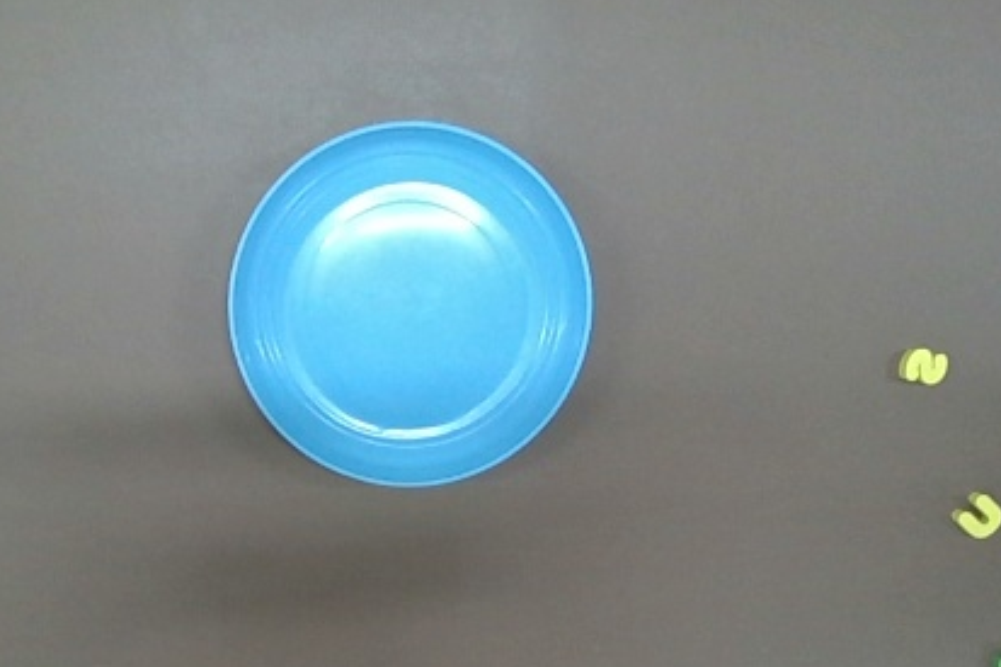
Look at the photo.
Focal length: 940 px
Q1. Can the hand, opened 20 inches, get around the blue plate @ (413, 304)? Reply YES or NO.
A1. YES

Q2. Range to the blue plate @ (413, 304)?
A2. It's roughly 20.7 inches from the lens.

